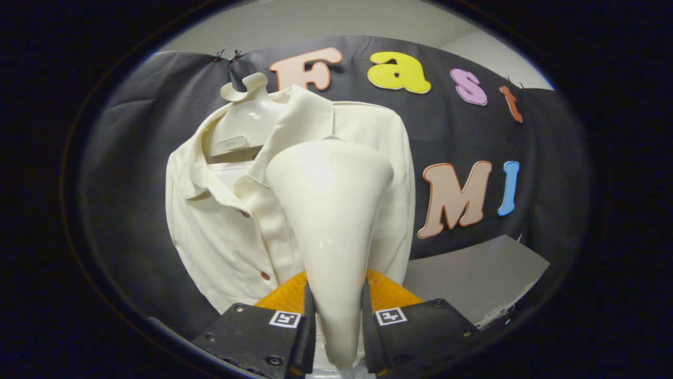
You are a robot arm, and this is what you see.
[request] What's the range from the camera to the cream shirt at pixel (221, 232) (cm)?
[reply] 17.9 centimetres
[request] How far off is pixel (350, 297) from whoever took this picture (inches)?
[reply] 3.5 inches
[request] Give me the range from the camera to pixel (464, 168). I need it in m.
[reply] 0.505 metres
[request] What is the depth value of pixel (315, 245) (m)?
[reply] 0.097 metres
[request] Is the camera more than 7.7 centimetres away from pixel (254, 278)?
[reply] yes
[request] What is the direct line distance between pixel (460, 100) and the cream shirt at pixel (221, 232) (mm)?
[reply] 836 millimetres
